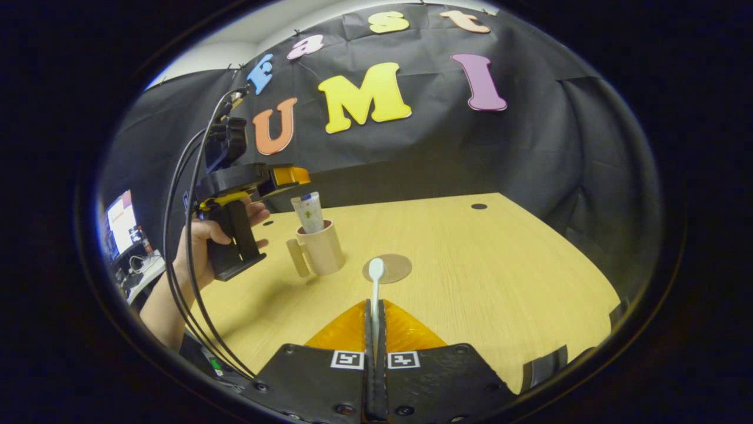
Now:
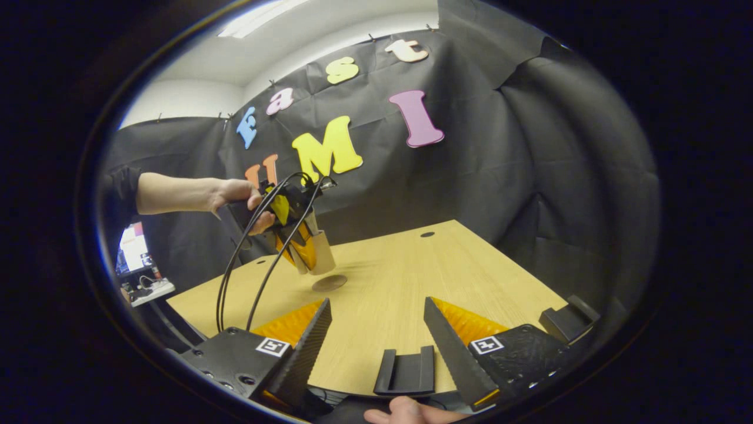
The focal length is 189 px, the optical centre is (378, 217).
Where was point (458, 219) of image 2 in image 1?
[504, 193]
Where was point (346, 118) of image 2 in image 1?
[393, 64]
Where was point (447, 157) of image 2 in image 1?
[505, 128]
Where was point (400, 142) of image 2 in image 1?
[460, 100]
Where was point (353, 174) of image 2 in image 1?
[397, 125]
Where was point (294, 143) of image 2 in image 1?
[321, 86]
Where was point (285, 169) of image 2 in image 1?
[306, 114]
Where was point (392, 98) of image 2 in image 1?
[454, 55]
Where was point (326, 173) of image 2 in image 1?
[361, 120]
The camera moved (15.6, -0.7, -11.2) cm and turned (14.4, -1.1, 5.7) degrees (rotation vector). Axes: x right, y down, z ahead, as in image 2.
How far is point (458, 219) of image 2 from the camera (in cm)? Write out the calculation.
Same point in image 1: (504, 193)
Lens distortion: too large to triangulate
Estimated depth: about 69.3 cm
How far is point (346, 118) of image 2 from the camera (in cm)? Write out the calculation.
Same point in image 1: (393, 64)
Lens distortion: too large to triangulate
Estimated depth: about 74.5 cm
